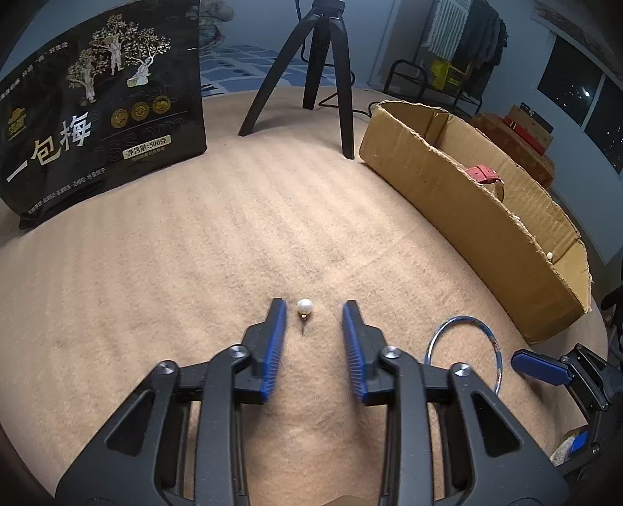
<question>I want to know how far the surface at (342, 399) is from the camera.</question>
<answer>0.098m</answer>
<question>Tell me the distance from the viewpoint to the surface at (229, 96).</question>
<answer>0.296m</answer>
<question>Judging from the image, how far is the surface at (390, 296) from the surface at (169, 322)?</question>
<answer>0.128m</answer>
